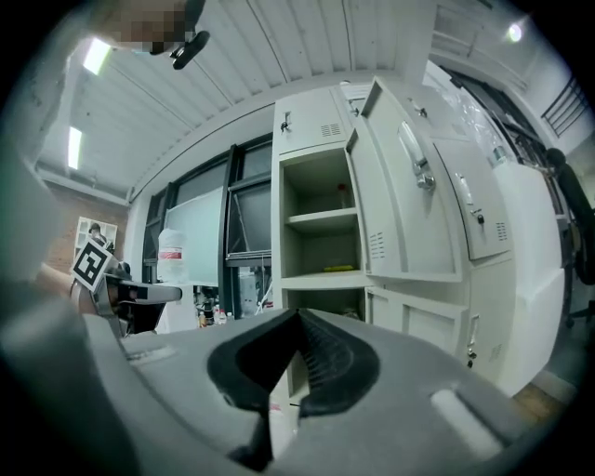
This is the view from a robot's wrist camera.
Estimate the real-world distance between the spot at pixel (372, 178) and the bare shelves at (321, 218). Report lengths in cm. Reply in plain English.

They're about 21.9 cm apart.

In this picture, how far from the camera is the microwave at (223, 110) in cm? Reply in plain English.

There isn't a microwave in this view.

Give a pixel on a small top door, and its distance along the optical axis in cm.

(306, 122), 49.6 cm

